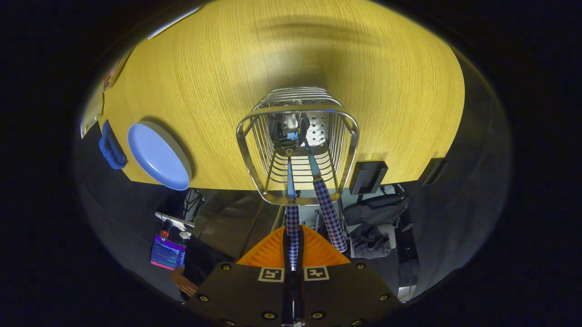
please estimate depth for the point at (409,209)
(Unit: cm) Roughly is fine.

The range from the camera to the point at (409,209) is 65 centimeters.

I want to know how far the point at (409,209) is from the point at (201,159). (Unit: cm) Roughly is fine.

The segment joining the point at (409,209) and the point at (201,159) has a length of 99 centimeters.

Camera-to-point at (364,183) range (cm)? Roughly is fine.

The point at (364,183) is at a depth of 25 centimeters.

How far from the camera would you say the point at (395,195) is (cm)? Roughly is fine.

Relative to the camera, the point at (395,195) sits at a depth of 75 centimeters.

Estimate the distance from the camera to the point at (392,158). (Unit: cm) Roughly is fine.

From where the picture was taken, the point at (392,158) is about 23 centimeters away.

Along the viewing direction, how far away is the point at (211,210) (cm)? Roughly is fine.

The camera is separated from the point at (211,210) by 45 centimeters.

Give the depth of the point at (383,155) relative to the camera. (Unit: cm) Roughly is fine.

Seen from the camera, the point at (383,155) lies at a depth of 23 centimeters.

